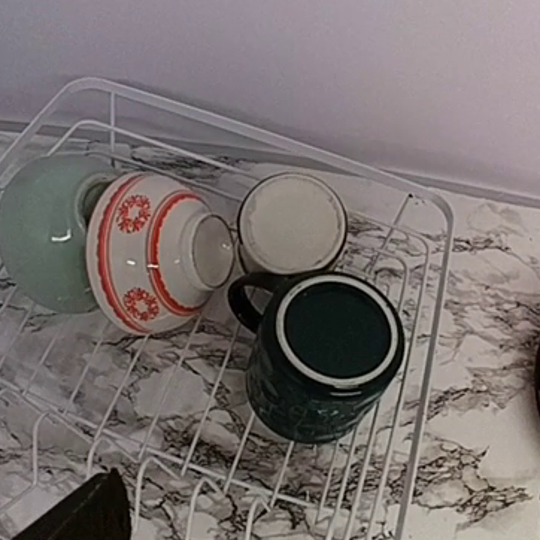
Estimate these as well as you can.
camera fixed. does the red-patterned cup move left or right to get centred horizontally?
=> right
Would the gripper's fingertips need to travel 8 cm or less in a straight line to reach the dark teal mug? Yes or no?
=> No
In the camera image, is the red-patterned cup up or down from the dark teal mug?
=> up
